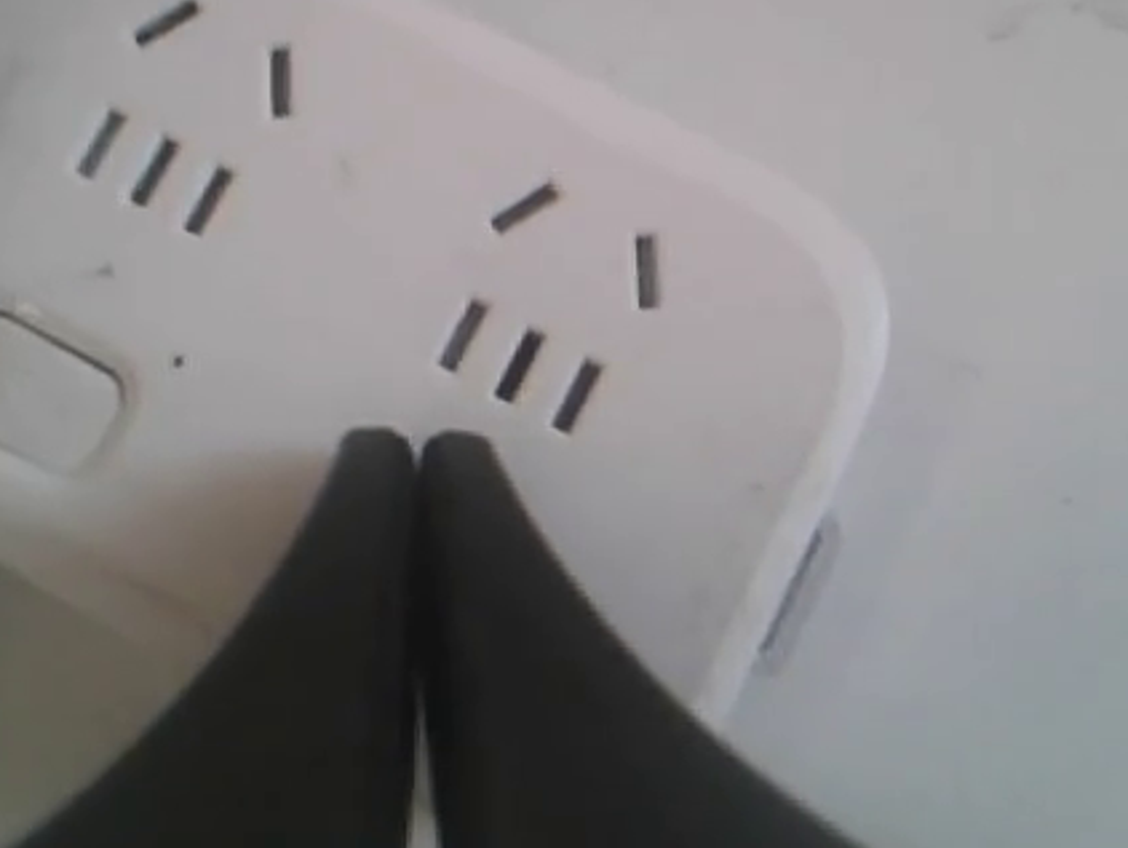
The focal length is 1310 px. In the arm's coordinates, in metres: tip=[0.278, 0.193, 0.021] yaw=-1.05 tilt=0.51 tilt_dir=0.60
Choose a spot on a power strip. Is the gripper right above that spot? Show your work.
Power strip: at (311, 132)
Spot straight below the gripper: (407, 590)
Gap right in the picture ≈ -0.010 m
Gap up in the picture ≈ 0.045 m
Picture right, in the arm's axes = (cos(yaw), sin(yaw)) = (cos(-1.05), sin(-1.05)) = (0.498, -0.867)
Picture up, in the arm's axes = (-sin(yaw), cos(yaw)) = (0.867, 0.498)
Move = gap right × picture right + gap up × picture up = -0.010 × (0.498, -0.867) + 0.045 × (0.867, 0.498) = (0.034, 0.031) m
Goal = tip + move = (0.278, 0.193) + (0.034, 0.031) = (0.312, 0.224) m
Distance to move = √(0.034² + 0.031²) = 0.046 m
Lined up (within 0.02 m)? 0.046 ≥ 0.02, so no
